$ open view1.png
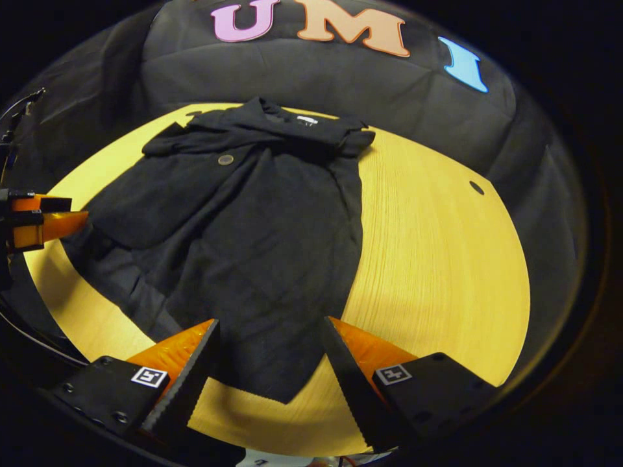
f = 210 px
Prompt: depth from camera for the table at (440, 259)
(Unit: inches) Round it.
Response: 10

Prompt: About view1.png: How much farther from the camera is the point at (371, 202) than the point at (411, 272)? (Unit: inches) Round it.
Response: 3

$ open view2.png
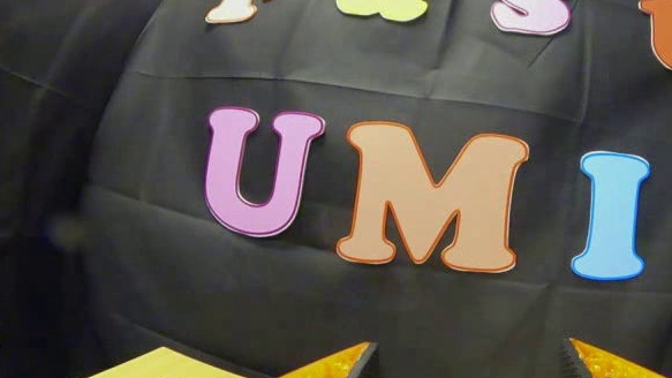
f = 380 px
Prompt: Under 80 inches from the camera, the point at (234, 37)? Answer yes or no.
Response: yes

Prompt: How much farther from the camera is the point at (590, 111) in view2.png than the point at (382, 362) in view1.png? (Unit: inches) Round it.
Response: 25

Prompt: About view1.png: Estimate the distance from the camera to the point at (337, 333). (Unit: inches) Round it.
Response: 4

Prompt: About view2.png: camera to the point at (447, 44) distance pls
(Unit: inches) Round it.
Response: 32

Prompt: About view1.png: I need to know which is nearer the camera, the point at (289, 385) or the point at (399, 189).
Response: point at (289, 385)

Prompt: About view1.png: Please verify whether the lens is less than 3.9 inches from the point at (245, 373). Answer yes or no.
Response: no

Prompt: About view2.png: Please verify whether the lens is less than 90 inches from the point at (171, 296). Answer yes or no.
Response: yes

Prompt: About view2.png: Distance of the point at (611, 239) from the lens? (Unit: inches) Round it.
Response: 26

